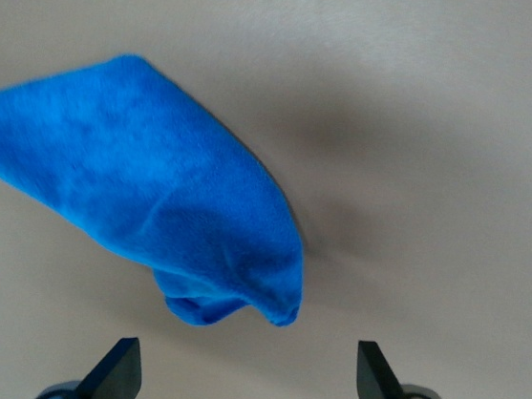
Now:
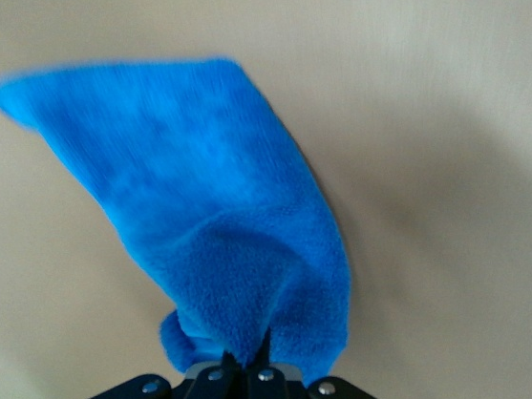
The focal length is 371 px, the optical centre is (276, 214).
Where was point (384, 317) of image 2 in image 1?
[322, 203]
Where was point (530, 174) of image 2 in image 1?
[376, 44]
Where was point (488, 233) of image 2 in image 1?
[367, 103]
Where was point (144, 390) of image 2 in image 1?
on the gripper
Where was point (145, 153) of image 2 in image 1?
[79, 150]
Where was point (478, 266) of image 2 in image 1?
[371, 132]
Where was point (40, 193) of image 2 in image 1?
[3, 228]
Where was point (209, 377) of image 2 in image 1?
on the gripper
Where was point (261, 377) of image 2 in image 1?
on the gripper
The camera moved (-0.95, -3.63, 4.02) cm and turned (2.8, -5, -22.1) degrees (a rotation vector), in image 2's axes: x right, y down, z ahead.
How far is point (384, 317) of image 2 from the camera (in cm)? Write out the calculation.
Same point in image 1: (322, 203)
Lens distortion: small
Without the rotation = (322, 203) rotated by (-2.8, 5, 22.1) degrees = (352, 245)
Parallax in y = 245 − 317 = -72 px
Pixels from centre = 245 − 214 = 31 px
Depth = (focal length × move down − pixels from centre × move ahead) ÷ parallax = (371 × (-3.63) − 31 × 4.02) ÷ (-72) = (-1346.73 − 124.62) ÷ (-72) = -1471.35 ÷ (-72) = 20.4 cm
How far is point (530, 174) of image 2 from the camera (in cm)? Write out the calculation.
Same point in image 1: (376, 44)
Lens distortion: small
Without the rotation = (376, 44) rotated by (-2.8, 5, 22.1) degrees = (464, 116)
Parallax in x = 464 − 530 = -66 px
Pixels from centre = 464 − 276 = 188 px
Depth = (focal length × move right − pixels from centre × move ahead) ÷ parallax = (371 × (-0.95) − 188 × 4.02) ÷ (-66) = (-352.45 − 755.76) ÷ (-66) = -1108.21 ÷ (-66) = 16.8 cm
